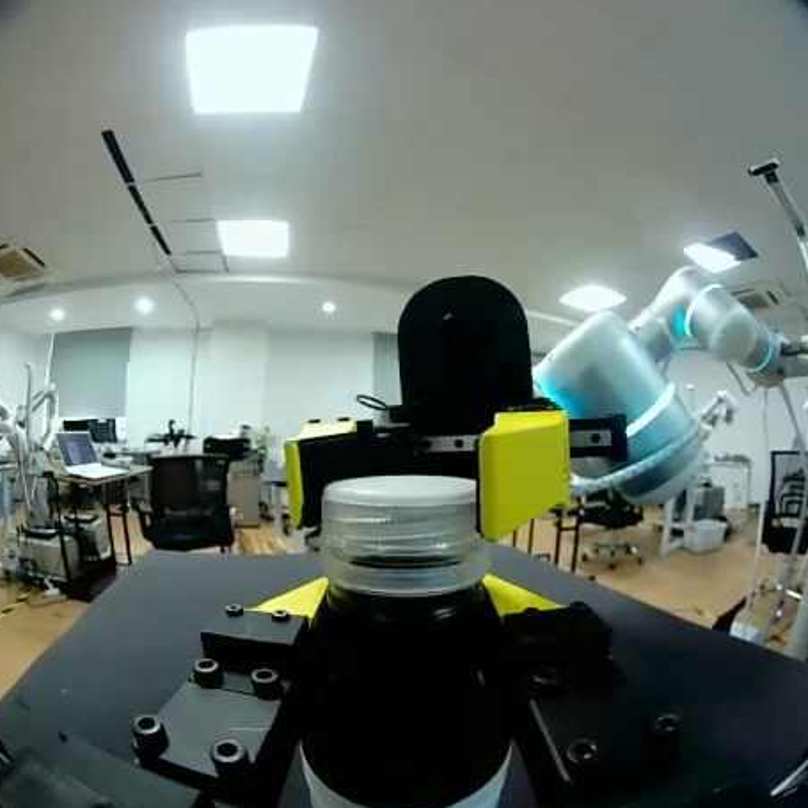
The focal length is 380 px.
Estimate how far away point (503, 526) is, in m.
0.097
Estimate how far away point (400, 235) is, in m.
2.198
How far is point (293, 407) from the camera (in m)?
3.519
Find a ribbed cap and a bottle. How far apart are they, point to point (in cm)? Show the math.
Ribbed cap: pixel (404, 531), depth ~ 8.4 cm
Bottle: pixel (404, 704), depth ~ 7.4 cm
Offset in the image plane ~ 4.4 cm
Depth offset = 8.4 - 7.4 = 1.0 cm
Total distance = sqrt(offset in the image plane**2 + depth offset**2) = sqrt(4.4**2 + 1.0**2) = 4.5 cm
